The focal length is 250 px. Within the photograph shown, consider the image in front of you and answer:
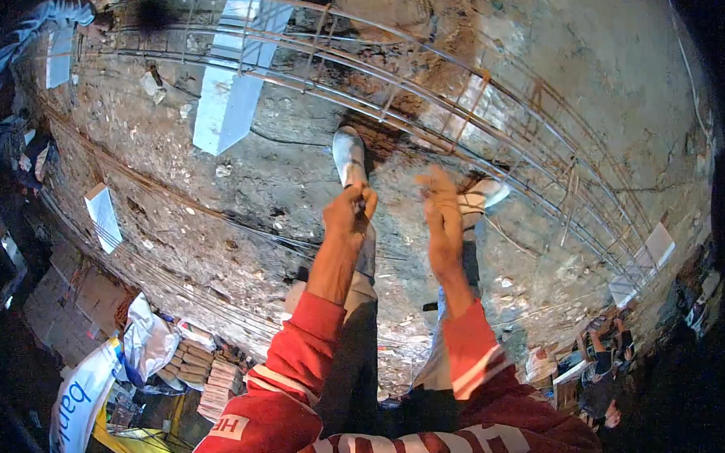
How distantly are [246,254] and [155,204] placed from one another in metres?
0.69

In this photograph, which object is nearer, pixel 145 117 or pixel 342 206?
pixel 342 206

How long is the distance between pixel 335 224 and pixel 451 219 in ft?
0.56

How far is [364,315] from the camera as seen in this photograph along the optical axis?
0.53 meters

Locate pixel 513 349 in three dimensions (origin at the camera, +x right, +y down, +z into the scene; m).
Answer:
(1.196, 0.974, 1.546)

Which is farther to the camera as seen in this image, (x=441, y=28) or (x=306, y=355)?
(x=441, y=28)

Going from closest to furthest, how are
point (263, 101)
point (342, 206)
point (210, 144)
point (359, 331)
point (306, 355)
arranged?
point (306, 355) < point (342, 206) < point (359, 331) < point (210, 144) < point (263, 101)

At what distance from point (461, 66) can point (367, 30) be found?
0.30 meters

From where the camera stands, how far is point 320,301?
34.4 centimetres

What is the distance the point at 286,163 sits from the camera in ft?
2.86

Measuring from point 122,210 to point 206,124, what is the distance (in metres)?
1.54

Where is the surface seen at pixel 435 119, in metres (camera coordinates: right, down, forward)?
(0.239, -0.337, 0.727)

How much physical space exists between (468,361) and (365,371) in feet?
0.78

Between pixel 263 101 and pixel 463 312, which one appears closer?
pixel 463 312

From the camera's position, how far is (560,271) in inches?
41.21

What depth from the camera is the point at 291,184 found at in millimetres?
930

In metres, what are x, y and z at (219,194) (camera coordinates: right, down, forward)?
(-0.663, -0.142, 1.030)

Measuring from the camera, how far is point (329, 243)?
1.224 feet

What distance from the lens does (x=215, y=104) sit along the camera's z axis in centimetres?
53.0

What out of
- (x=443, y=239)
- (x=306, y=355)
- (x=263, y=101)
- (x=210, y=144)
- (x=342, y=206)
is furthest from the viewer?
(x=263, y=101)

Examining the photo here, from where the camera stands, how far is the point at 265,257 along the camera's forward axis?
1.26m

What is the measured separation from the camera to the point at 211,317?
6.779ft

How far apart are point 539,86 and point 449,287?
2.373ft
